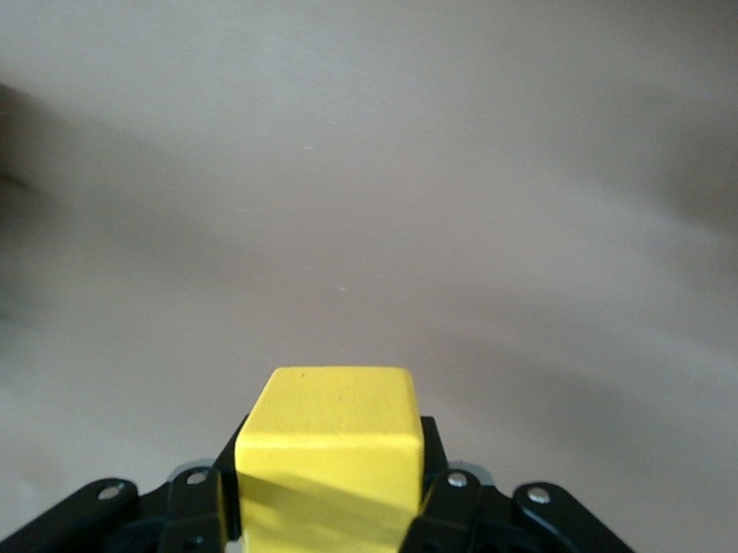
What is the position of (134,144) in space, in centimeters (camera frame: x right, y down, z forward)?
(-24.7, -13.9, 46.0)

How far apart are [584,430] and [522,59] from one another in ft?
1.21

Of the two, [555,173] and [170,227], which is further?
[170,227]

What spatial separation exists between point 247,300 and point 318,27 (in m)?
0.28

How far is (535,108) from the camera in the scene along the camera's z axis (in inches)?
15.65

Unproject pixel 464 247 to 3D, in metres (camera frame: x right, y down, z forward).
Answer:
(0.090, -0.030, 0.435)

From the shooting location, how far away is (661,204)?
401mm

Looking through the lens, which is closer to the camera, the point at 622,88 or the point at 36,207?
the point at 622,88

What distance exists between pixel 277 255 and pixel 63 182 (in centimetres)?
25.1

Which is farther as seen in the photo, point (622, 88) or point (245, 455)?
point (622, 88)

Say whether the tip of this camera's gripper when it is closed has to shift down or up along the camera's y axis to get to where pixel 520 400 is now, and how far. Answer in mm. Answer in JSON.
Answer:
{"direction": "down", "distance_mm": 68}

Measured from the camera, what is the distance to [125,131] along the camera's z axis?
458 mm

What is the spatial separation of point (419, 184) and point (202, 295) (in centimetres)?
26.2

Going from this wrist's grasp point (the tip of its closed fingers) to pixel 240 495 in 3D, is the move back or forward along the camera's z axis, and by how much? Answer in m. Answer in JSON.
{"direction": "back", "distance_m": 0.043}

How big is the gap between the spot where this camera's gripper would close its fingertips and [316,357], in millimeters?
327

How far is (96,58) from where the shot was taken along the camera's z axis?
0.45m

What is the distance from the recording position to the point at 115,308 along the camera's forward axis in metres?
0.51

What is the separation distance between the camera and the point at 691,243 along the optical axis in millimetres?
405

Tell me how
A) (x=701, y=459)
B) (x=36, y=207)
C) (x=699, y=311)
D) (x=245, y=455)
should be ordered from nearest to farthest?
(x=245, y=455) < (x=699, y=311) < (x=701, y=459) < (x=36, y=207)

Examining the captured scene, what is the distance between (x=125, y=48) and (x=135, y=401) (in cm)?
39.1

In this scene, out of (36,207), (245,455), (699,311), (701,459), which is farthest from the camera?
(36,207)

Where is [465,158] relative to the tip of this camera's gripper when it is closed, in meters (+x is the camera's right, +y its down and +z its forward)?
(0.098, -0.172, 0.252)

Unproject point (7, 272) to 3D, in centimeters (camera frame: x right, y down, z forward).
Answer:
(-42.9, -0.7, 52.0)

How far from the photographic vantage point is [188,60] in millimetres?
432

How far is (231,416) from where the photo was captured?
0.52m

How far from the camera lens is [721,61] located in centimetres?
36.9

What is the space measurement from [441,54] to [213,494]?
398 mm
